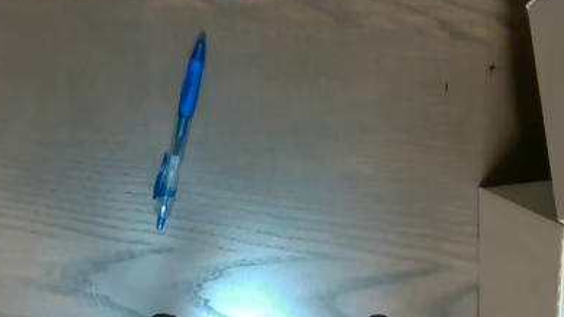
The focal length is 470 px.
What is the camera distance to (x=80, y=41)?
13.01 inches

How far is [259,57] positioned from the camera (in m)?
0.347

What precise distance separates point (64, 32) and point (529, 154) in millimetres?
366

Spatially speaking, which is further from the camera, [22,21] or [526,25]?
[526,25]

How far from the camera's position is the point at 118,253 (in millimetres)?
360

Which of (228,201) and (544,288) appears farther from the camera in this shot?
(228,201)

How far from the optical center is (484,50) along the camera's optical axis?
0.365 meters

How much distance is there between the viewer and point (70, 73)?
333mm

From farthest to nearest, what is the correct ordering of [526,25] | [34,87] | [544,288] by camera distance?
[526,25]
[34,87]
[544,288]

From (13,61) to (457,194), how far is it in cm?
34.8

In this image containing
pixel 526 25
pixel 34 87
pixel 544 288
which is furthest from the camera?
pixel 526 25

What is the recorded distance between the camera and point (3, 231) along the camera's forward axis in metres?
0.347

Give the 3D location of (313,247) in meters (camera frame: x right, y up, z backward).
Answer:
(0.024, -0.072, -0.377)

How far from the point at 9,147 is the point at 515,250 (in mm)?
373

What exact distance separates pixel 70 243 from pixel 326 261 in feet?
0.657

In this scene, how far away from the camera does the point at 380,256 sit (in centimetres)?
38.4

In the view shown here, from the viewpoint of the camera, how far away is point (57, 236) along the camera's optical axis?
0.352 m

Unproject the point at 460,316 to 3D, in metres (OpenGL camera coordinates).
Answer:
(0.151, -0.135, -0.402)

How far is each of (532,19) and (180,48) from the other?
23.4 centimetres

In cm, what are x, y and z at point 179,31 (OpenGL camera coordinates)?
(-7.4, 9.0, -33.7)

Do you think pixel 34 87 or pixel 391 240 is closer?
pixel 34 87

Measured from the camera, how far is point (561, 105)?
28.4cm
